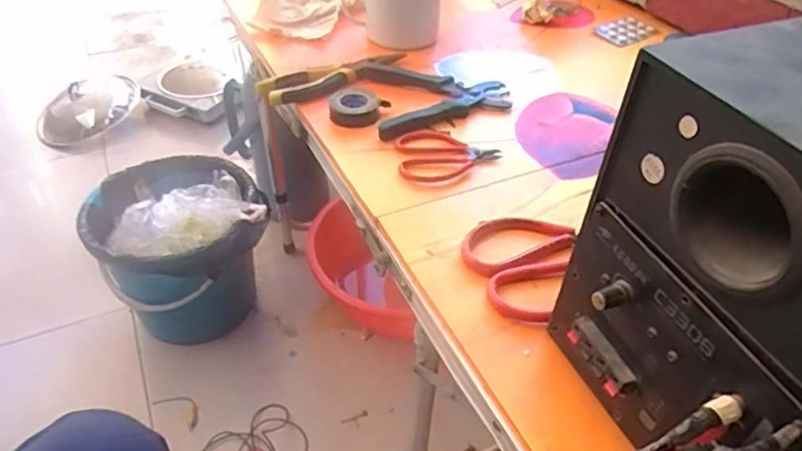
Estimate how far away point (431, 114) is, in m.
0.670
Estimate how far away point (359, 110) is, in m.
0.634
